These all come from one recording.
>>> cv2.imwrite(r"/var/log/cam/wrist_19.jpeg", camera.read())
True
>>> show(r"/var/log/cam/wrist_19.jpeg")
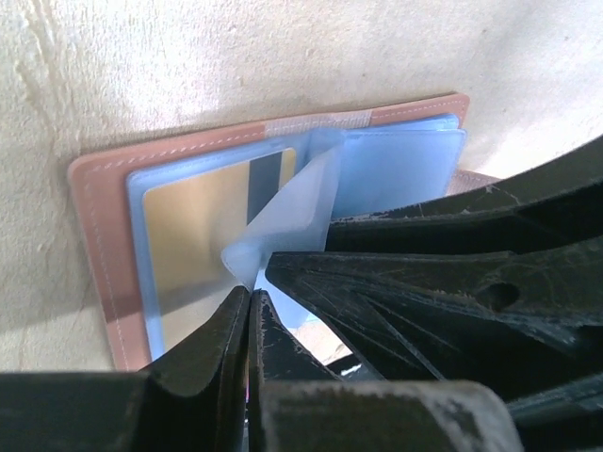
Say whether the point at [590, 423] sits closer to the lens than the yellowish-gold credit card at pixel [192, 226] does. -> Yes.
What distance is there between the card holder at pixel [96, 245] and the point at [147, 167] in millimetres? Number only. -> 29
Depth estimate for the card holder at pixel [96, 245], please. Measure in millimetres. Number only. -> 118
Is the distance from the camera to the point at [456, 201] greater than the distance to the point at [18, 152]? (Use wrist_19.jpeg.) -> Yes.
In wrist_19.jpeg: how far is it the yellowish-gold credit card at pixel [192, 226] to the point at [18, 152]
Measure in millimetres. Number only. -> 56
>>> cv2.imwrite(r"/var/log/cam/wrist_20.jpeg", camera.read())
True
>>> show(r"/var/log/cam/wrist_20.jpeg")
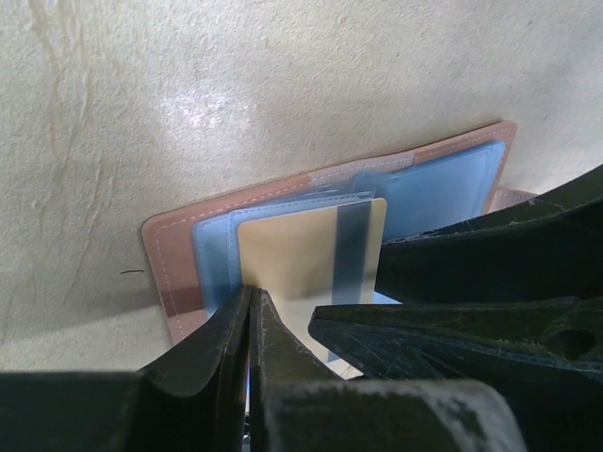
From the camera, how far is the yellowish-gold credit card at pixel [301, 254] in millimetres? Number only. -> 149
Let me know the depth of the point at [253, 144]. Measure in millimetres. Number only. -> 123
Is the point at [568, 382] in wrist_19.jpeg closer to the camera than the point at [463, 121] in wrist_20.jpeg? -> Yes.
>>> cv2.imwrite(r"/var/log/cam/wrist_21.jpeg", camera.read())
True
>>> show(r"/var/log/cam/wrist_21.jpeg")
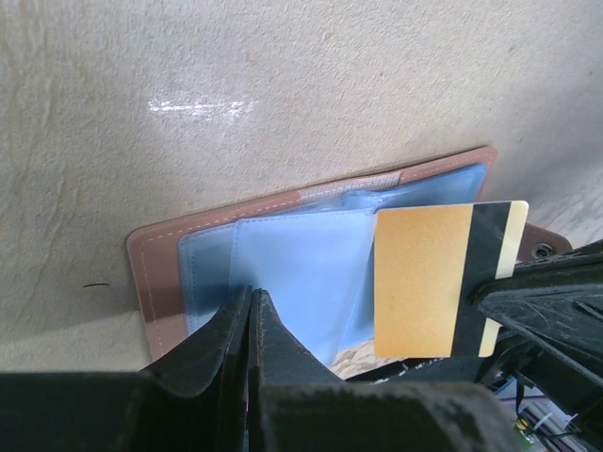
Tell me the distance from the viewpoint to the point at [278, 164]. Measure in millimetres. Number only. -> 129
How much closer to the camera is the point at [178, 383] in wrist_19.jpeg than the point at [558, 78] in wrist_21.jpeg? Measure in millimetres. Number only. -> 118
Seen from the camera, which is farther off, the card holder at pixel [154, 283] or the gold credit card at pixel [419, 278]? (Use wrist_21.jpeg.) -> gold credit card
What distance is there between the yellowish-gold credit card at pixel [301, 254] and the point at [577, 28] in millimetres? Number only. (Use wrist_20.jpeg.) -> 147
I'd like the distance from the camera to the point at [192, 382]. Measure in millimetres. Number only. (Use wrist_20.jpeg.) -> 67
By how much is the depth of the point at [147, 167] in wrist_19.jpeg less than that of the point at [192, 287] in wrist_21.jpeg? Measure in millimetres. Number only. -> 23
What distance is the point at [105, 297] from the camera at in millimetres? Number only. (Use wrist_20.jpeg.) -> 126
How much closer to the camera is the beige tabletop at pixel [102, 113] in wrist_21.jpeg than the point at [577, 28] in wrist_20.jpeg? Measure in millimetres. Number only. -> 80
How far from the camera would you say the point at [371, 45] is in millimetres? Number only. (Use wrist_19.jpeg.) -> 136
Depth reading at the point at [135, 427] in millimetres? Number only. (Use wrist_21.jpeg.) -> 30
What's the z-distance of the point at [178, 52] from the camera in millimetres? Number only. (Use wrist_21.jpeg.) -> 94
